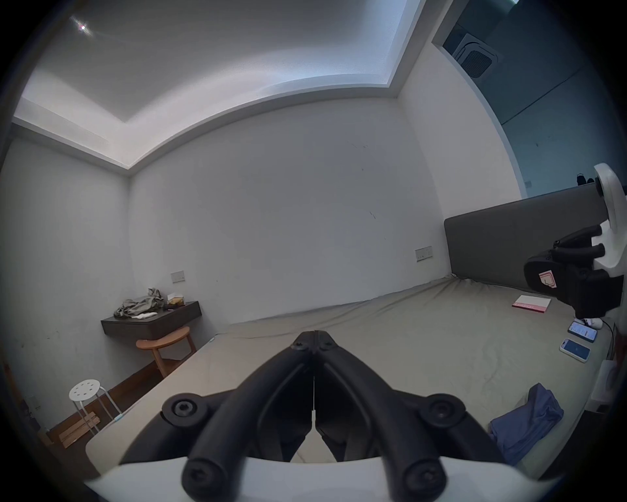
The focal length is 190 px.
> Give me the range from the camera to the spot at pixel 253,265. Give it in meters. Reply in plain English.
1.41 metres, roughly.
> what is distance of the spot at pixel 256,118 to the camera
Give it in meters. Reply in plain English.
Maybe 1.40 metres.
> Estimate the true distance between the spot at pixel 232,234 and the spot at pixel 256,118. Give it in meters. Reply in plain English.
1.12 metres
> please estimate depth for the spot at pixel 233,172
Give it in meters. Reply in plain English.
1.41 metres or so.
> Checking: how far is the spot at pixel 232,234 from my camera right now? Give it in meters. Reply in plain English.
The depth is 1.42 metres.
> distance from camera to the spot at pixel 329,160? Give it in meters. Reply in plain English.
Depth: 1.40 metres.
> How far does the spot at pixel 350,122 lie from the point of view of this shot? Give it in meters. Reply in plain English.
1.40 metres.
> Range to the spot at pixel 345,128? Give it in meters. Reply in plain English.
Depth: 1.40 metres.
